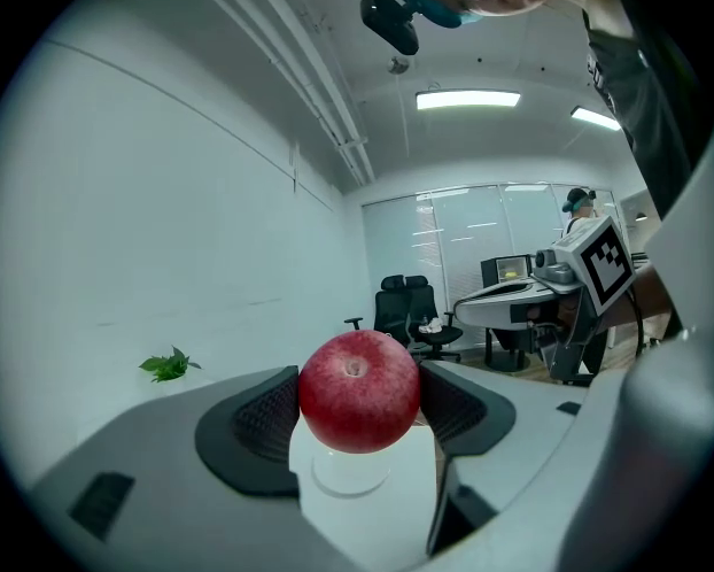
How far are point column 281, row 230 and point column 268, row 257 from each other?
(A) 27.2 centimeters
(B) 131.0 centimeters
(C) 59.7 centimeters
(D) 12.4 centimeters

(A)

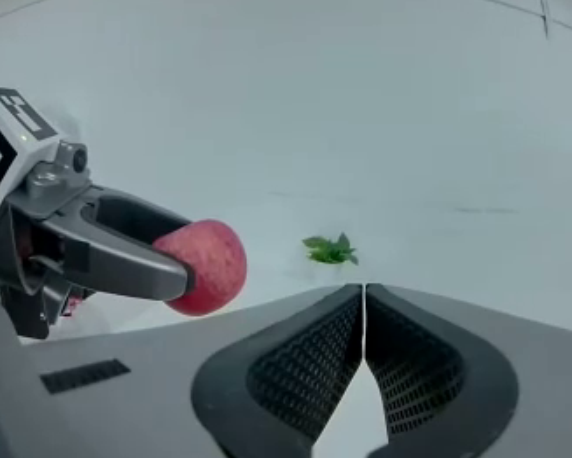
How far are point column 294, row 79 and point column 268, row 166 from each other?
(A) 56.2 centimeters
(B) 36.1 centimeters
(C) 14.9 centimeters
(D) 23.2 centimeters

(B)

